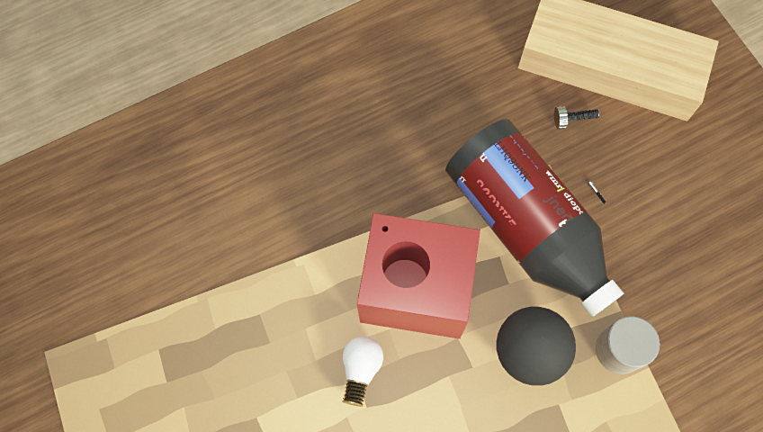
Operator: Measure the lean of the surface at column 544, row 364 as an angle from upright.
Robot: 54°.
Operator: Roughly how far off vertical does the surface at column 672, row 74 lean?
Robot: 90°.
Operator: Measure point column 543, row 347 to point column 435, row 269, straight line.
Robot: 9.5 cm.
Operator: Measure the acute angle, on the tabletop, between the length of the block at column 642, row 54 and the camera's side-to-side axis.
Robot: 20°.
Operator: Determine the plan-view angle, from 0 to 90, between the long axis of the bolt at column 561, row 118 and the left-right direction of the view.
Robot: 7°.
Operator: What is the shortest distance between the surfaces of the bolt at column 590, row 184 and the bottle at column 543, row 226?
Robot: 3.9 cm.
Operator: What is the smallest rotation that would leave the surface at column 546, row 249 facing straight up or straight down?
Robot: 35°.
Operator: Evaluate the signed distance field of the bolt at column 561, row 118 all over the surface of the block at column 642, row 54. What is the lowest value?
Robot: 2.1 cm.
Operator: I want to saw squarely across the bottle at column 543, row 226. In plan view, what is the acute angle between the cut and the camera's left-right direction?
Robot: 34°.
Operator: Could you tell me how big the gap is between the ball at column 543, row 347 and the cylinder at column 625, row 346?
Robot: 2.3 cm.
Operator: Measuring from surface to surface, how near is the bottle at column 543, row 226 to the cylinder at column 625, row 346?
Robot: 1.3 cm.
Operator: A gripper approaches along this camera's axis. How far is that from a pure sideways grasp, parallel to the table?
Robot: 72°.
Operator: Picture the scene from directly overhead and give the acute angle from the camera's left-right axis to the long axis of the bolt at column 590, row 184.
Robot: 58°.
